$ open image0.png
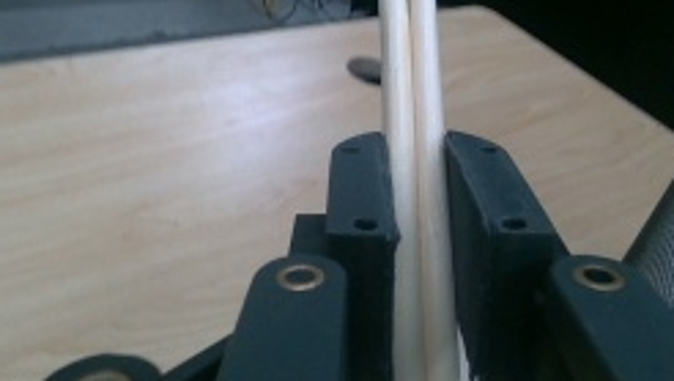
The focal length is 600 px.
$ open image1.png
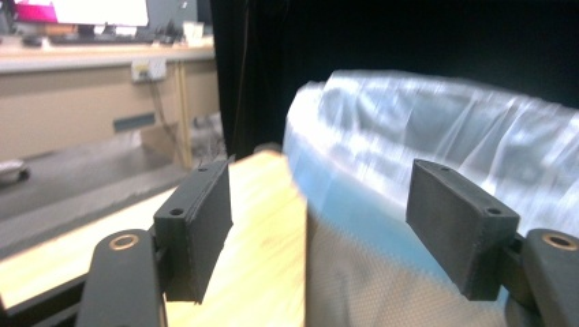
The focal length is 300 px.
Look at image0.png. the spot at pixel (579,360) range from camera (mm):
63
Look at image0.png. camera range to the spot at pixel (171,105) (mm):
439
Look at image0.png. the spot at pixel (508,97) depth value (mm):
566
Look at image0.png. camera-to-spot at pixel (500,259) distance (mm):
77
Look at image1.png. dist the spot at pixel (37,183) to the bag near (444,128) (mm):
2039
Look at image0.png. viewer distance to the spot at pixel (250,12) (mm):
1813
